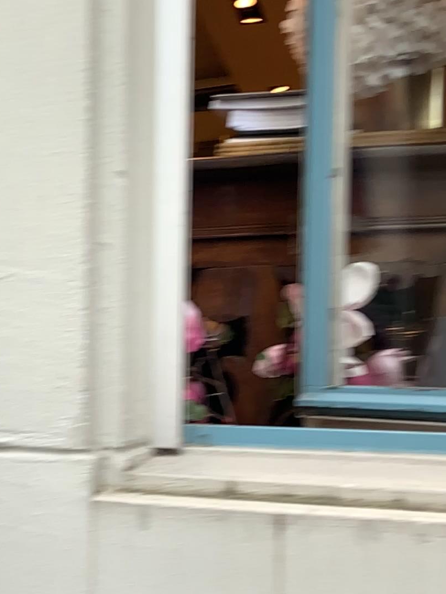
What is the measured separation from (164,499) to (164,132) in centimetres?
34

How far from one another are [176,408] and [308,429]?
0.52ft

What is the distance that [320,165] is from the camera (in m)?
1.34

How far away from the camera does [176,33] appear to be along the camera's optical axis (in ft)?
2.74

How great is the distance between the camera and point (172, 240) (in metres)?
0.81

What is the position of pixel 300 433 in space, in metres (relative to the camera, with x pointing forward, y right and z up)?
(0.85, 0.07, -0.13)

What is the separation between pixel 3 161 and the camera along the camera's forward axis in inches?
29.7

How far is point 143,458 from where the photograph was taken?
0.79 meters

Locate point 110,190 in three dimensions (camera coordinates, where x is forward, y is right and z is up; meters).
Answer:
(0.79, -0.10, 0.09)

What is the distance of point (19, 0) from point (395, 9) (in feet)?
2.71

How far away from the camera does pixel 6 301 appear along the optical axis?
0.77 meters

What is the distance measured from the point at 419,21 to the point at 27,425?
3.18 feet

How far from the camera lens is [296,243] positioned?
57.4 inches

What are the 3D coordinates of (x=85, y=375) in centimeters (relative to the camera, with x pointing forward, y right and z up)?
(75, -12, -7)

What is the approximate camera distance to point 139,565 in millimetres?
701

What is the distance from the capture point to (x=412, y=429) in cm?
113
